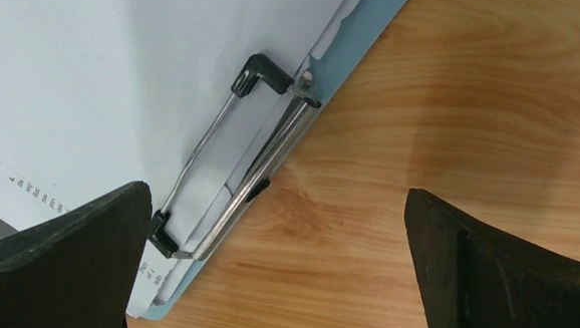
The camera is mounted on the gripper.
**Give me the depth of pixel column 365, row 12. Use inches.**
I'd say 5.0 inches.

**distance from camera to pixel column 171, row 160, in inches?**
6.7 inches or so.

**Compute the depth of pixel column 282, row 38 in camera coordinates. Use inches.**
About 5.4 inches from the camera.

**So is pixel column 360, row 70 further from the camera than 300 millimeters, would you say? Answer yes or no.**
no

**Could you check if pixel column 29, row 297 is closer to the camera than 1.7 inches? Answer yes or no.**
no

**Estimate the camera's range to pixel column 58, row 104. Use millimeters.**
Pixel column 58, row 104 sits about 172 millimeters away.

